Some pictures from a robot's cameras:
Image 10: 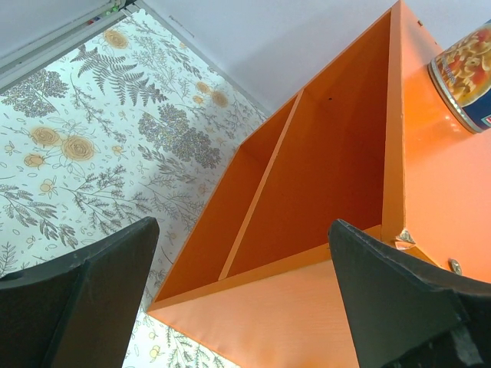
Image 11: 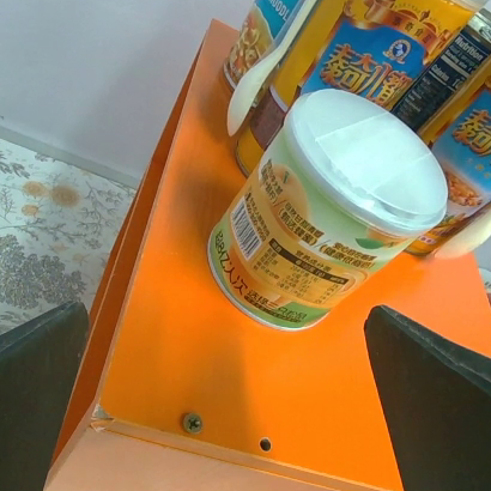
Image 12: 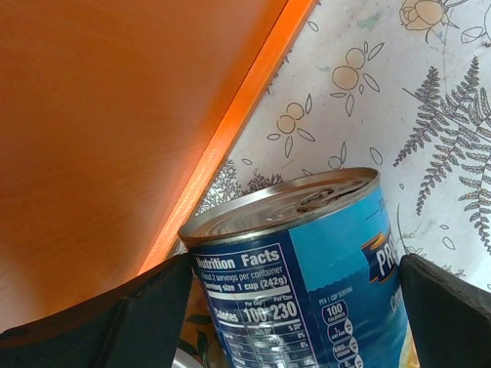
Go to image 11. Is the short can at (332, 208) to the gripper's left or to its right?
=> right
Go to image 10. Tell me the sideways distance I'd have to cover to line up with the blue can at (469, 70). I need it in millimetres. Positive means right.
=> 187
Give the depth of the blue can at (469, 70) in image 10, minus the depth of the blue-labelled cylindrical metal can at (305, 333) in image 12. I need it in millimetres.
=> 125
